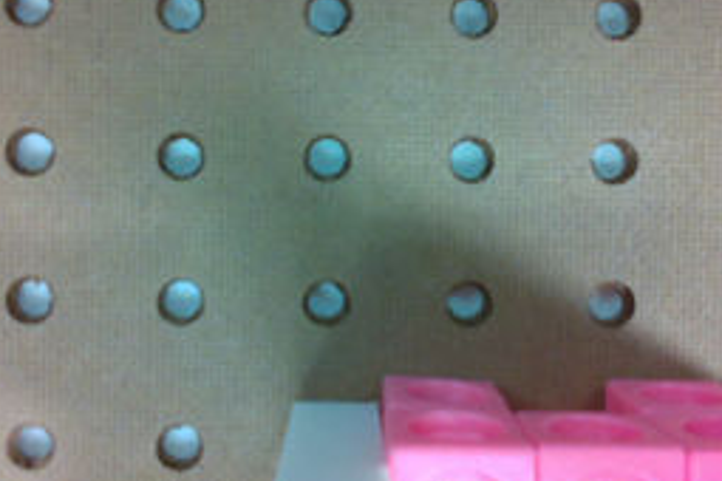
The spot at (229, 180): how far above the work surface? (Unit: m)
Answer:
Its height is 0.000 m.
